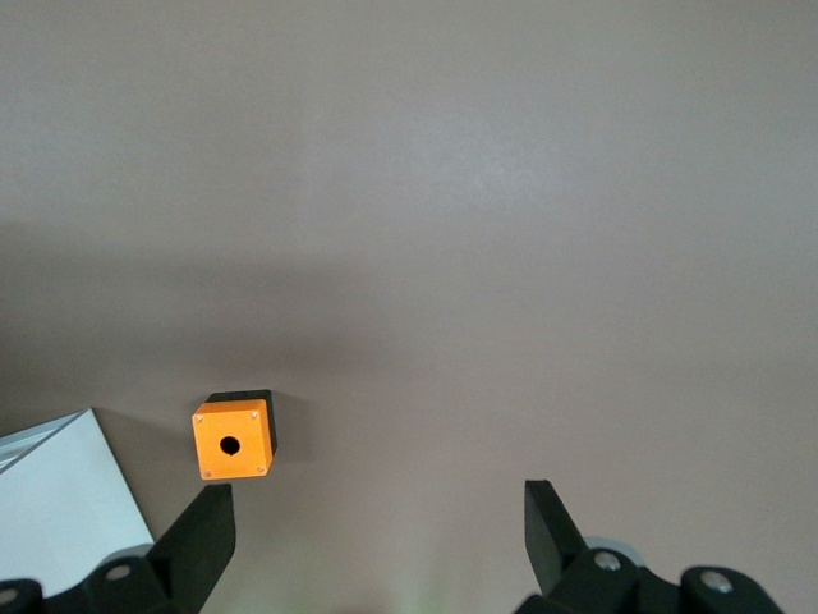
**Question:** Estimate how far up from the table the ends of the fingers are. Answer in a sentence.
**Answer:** The fingertips are 410 mm off the table.

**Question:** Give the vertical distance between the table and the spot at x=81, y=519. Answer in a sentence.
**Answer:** Relative to the table, the height of the spot at x=81, y=519 is 97 mm.

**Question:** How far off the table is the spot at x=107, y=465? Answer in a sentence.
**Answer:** Relative to the table, the height of the spot at x=107, y=465 is 25 mm.

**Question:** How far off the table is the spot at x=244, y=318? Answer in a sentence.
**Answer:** Measured up from the table, the spot at x=244, y=318 is at 0 mm.

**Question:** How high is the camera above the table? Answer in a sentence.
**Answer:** The camera is 558 mm above the table.

